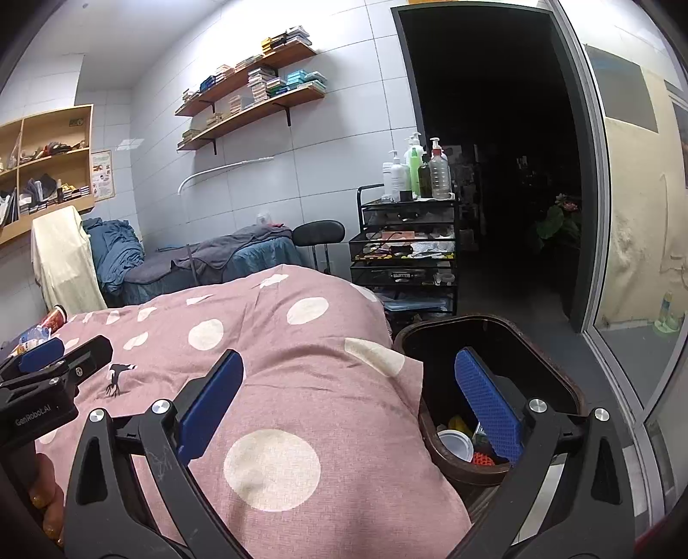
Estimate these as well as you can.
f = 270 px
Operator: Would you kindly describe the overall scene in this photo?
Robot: This is a room with white tiled walls, seen past black gripper jaws with blue pads. A pink cloth with pale dots covers a large surface in front, with a dark open bin beside it. Behind are wall shelves, a black rack with bottles, a black stool and a dark open doorway.
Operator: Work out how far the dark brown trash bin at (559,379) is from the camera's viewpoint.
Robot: 24.3 cm
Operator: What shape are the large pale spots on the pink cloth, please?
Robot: The spots are round.
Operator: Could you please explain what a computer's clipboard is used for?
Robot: It temporarily holds copied or cut content so that it can be pasted elsewhere.
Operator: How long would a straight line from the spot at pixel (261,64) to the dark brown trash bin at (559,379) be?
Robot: 184.6 cm
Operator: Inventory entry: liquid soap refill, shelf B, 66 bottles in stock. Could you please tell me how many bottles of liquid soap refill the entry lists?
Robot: 66 bottles
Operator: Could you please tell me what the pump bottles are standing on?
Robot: The black tiered rack
